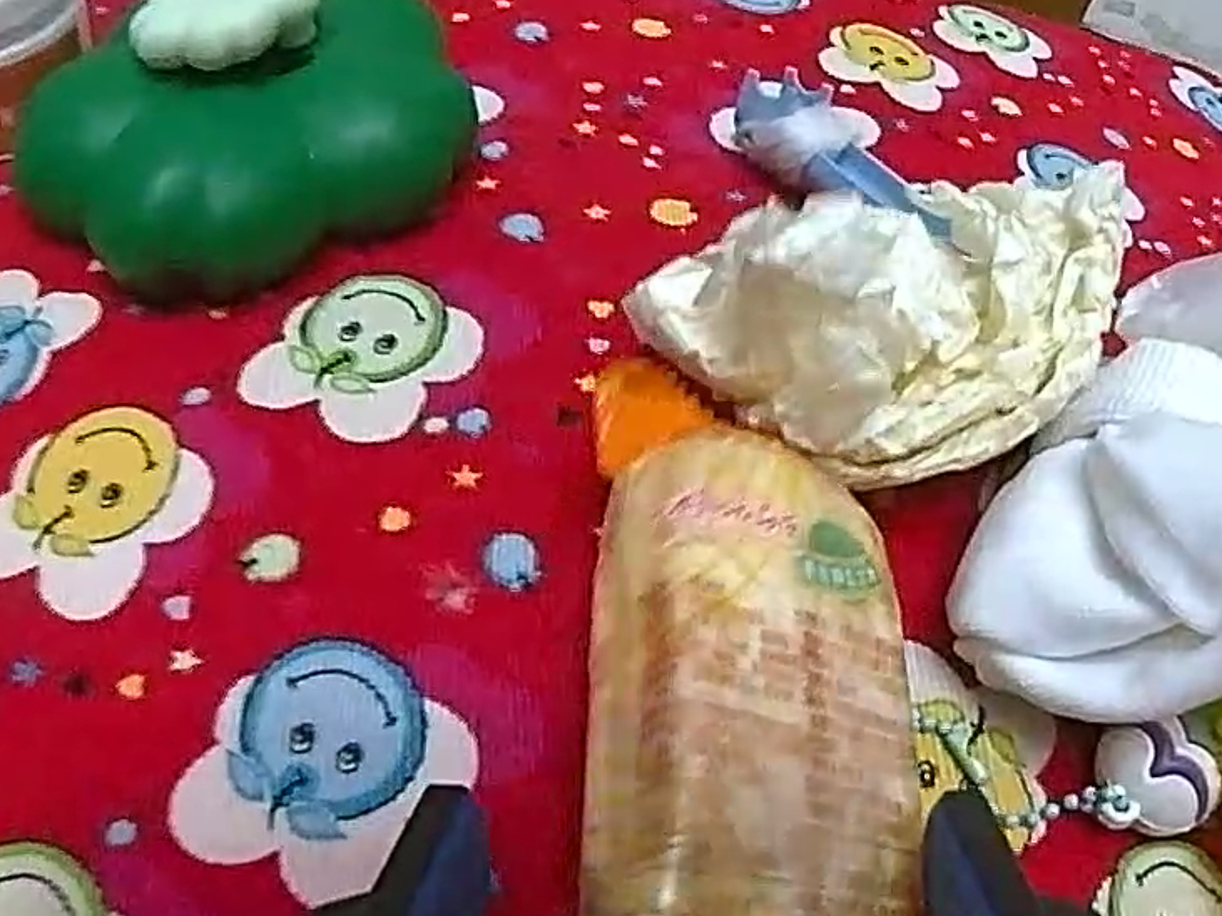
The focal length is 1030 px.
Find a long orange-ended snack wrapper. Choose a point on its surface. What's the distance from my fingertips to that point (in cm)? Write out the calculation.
Where the fingertips would meet: pixel (717, 815), depth: about 13.1 cm
Long orange-ended snack wrapper: pixel (754, 831), depth: about 10.9 cm
Forward = object depth - fingertip depth = 10.9 - 13.1 = -2.2 cm
Right of the fingertips: about 0.4 cm
Down from the fingertips: about -0.4 cm
Straight-line distance = sqrt(forward^2 + right^2 + down^2) = sqrt((-2.2)^2 + 0.4^2 + (-0.4)^2) = 2.3 cm
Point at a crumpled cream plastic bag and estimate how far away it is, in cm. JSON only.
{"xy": [896, 313], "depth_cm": 13.4}
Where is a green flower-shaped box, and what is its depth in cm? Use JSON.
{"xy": [246, 146], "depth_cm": 15.7}
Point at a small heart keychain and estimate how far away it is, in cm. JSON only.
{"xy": [1155, 781], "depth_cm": 13.5}
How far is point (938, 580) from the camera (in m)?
0.160
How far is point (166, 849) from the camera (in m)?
0.114
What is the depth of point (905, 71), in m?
0.246
